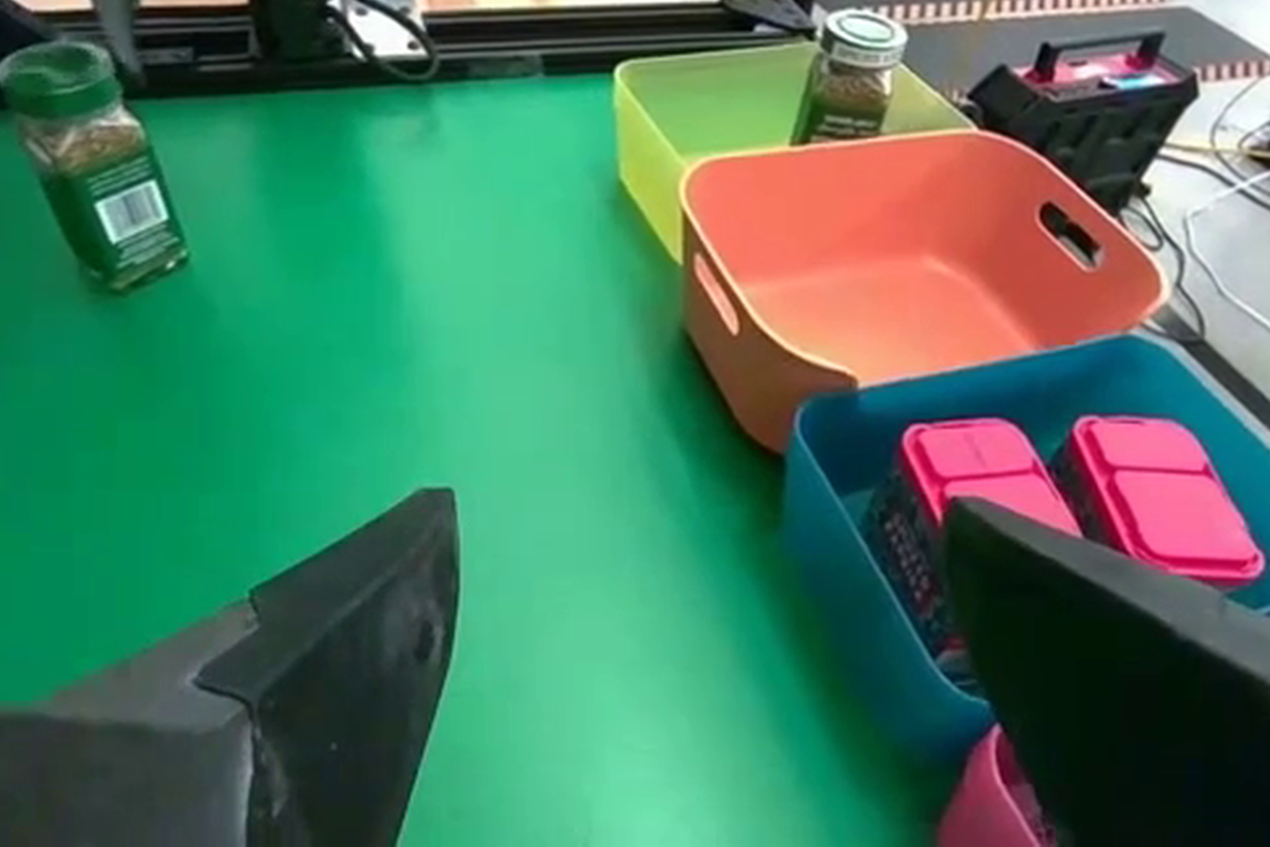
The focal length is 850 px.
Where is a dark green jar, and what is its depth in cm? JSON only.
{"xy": [95, 163], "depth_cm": 37.8}
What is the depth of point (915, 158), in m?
0.46
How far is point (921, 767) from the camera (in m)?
0.30
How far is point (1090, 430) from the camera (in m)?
0.31
